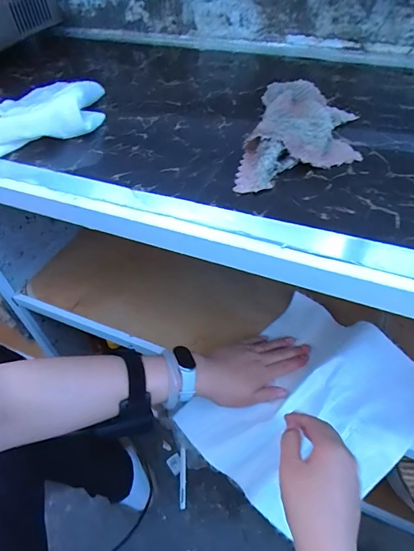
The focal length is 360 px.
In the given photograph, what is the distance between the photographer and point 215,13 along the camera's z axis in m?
0.516

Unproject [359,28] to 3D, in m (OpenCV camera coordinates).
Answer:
(0.194, -0.316, 0.465)

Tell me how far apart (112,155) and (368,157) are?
23.5cm

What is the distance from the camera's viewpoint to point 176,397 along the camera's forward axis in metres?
0.420

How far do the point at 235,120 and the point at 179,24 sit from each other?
28.0 cm

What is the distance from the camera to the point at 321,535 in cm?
28.9

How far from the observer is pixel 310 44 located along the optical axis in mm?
499

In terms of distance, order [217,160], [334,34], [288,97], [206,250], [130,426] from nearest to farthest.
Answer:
[206,250] < [217,160] < [288,97] < [130,426] < [334,34]

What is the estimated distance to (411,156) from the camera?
321mm

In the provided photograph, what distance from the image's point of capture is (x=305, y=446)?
1.118ft

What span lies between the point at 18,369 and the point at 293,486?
270mm

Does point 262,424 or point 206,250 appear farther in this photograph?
point 262,424

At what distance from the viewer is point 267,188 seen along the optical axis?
0.982 ft

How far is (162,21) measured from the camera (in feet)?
1.782

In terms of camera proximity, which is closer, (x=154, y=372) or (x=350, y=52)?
(x=154, y=372)

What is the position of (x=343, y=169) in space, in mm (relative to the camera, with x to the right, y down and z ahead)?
(117, -91, 312)

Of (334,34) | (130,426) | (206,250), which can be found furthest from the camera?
(334,34)

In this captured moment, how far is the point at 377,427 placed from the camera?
0.455 metres

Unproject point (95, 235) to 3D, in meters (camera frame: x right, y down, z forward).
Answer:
(-0.208, -0.076, 0.682)

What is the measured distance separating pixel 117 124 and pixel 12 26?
1.044ft

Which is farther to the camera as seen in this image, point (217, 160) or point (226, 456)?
point (226, 456)

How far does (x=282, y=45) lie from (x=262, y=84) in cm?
13.7

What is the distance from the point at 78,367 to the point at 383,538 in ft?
2.329
